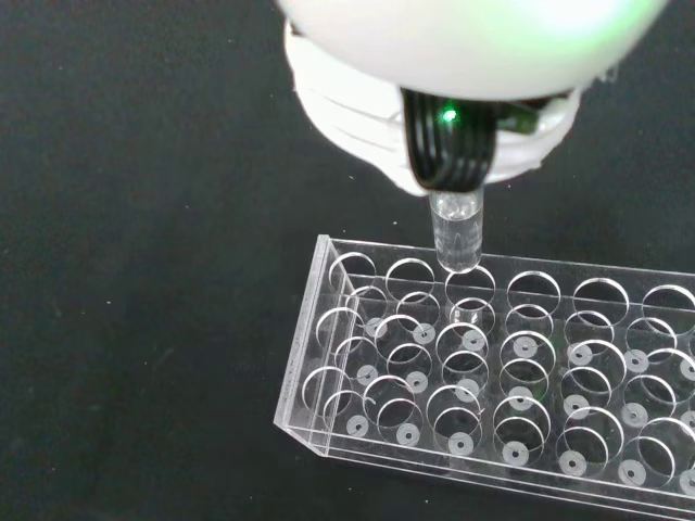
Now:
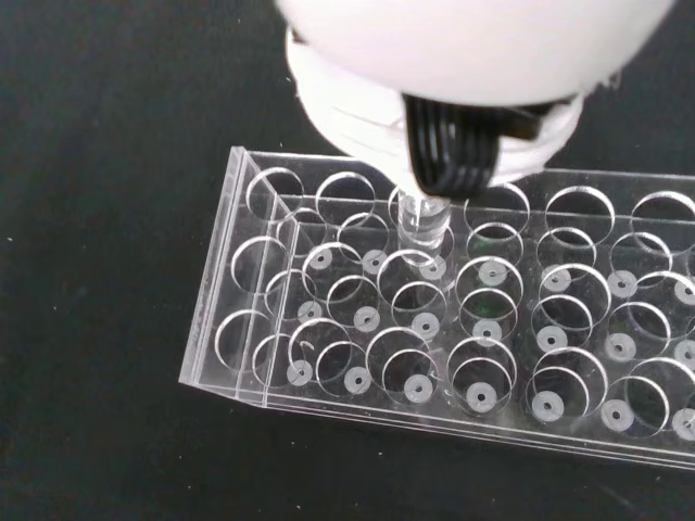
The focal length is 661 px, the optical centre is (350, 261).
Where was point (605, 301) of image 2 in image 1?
[621, 373]
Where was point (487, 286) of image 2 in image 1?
[521, 357]
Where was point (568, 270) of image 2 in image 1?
[590, 346]
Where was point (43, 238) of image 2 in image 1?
[138, 302]
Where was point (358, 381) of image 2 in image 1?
[408, 436]
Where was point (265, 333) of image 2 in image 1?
[334, 390]
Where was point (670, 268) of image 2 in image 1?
[675, 347]
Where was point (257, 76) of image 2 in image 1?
[325, 174]
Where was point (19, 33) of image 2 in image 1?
[122, 129]
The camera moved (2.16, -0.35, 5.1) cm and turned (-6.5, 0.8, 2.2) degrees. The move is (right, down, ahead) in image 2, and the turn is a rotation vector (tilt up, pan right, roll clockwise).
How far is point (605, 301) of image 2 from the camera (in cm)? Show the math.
Same point in image 1: (621, 373)
Lens distortion: small
Corrected for the turn = (621, 373) rotated by (6.5, -0.8, -2.2) degrees = (610, 287)
Disparity in y = 287 - 301 = -14 px
Pixels from centre = 287 - 261 = 26 px
Depth = (focal length × move down - pixels from centre × move ahead) / disparity = (661 × (-0.35) - 26 × 5.1) / (-14) = (-231.35 - 132.6) / (-14) = -363.95 / (-14) = 26.0 cm
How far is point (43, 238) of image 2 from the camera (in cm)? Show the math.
Same point in image 1: (138, 302)
Lens distortion: small
Corrected for the turn = (138, 302) rotated by (6.5, -0.8, -2.2) degrees = (128, 235)
Disparity in x = 128 - 43 = 85 px
Pixels from centre = 128 - 350 = -222 px
Depth = (focal length × move right - pixels from centre × move ahead) / disparity = (661 × 2.16 - (-222) × 5.1) / 85 = (1427.76 - (-1132.2)) / 85 = 2559.96 / 85 = 30.1 cm
